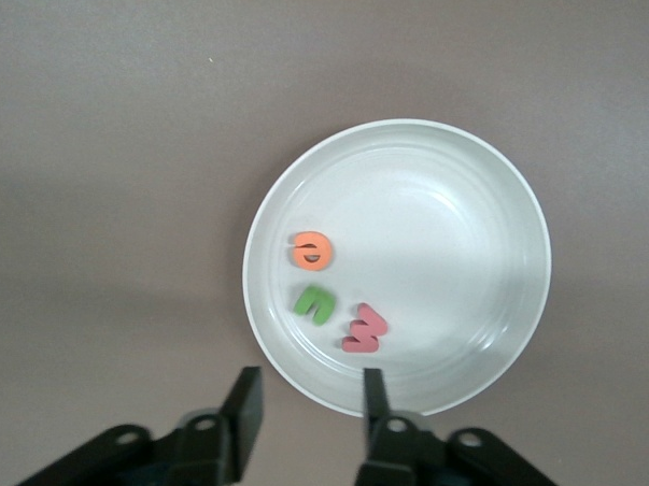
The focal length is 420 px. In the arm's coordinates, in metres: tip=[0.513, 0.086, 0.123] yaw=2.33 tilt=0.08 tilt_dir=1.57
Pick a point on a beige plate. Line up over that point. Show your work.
Beige plate: at (457, 187)
Going straight down, the gripper lands at: (314, 301)
Offset right in the image: about 0.096 m
Offset up in the image: about 0.075 m
Image right, in the arm's axes = (cos(yaw), sin(yaw)) = (cos(2.33), sin(2.33)) = (-0.688, 0.725)
Image up, in the arm's axes = (-sin(yaw), cos(yaw)) = (-0.725, -0.688)
Move = offset right * image right + offset up * image up = 0.096 * (-0.688, 0.725) + 0.075 * (-0.725, -0.688) = (-0.120, 0.018) m
New position = tip + move = (0.513, 0.086) + (-0.120, 0.018) = (0.393, 0.104) m
Length of the move = sqrt((-0.120)^2 + 0.018^2) = 0.121 m
Lined up already (within 0.02 m)? 0.121 >= 0.02, so no
